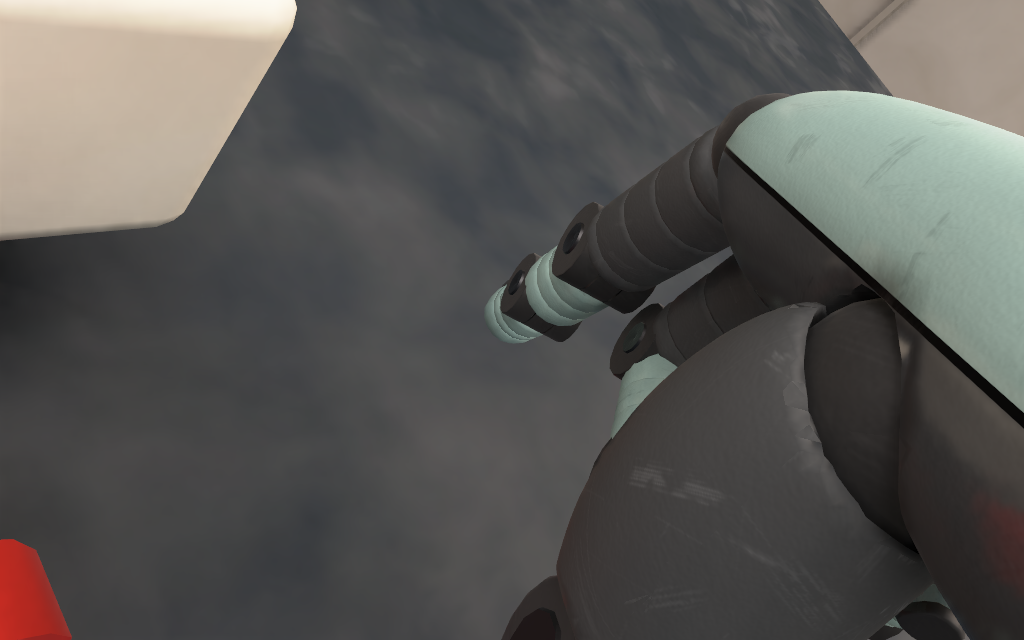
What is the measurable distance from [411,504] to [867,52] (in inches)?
172.41

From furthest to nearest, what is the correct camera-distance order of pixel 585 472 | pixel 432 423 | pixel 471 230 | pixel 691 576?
pixel 471 230 > pixel 585 472 > pixel 432 423 > pixel 691 576

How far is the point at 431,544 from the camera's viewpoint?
0.21 metres

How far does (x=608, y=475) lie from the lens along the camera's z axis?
8.7 centimetres

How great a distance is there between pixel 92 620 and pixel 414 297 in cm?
12.3

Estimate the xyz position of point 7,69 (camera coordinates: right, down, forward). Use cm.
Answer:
(-6.4, -3.2, 11.4)

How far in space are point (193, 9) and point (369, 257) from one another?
0.434 feet

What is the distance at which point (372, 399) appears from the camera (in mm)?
225

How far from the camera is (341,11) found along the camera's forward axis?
0.31 metres

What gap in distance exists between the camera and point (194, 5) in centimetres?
12.3

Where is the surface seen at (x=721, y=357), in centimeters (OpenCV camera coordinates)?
(1.9, 0.3, 8.2)

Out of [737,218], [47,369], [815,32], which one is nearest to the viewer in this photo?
[737,218]

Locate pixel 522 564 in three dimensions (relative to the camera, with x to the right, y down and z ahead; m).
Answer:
(0.003, 0.062, 0.225)

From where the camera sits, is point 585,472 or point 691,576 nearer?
point 691,576

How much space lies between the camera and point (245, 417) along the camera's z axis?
0.656 ft

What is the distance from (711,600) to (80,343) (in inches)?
6.04

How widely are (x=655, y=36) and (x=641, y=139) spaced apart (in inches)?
4.31

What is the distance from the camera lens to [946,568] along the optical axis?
0.06 m

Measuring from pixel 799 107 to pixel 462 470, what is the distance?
146 millimetres

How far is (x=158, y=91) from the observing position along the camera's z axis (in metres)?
0.13

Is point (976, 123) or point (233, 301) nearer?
point (976, 123)

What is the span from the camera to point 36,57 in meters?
0.11
